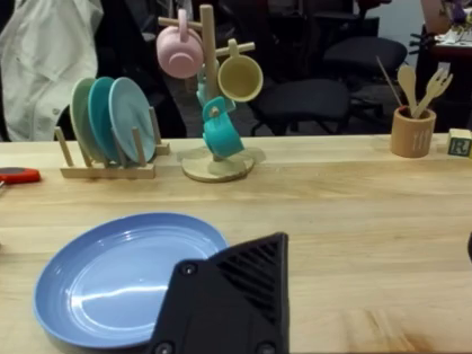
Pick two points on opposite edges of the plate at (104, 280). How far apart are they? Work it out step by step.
True span ≈ 16.8 cm
Edges: (65, 341), (171, 213)
Apparent span = √((171 − 65)² + (341 − 213)²) = 166 px
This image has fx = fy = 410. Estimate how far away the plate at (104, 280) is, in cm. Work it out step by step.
Depth = focal length × true span / apparent span = 410 × 16.8 / 166 = 41.5 cm
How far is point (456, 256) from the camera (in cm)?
43.5
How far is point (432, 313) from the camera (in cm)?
37.5
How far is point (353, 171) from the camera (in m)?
0.575
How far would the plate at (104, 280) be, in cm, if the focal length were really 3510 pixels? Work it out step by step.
Depth = focal length × true span / apparent span = 3510 × 16.8 / 166 = 355.2 cm
